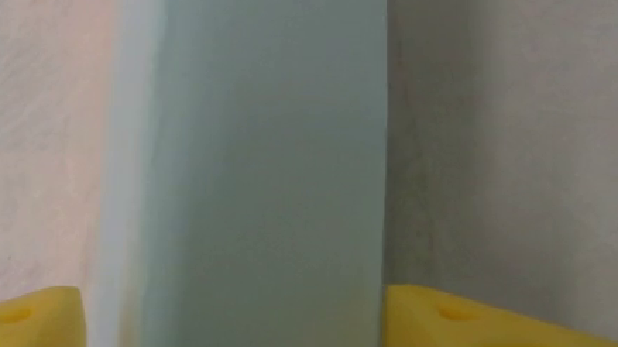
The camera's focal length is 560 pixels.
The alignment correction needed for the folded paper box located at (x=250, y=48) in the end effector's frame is 0 centimetres right and 4 centimetres up.
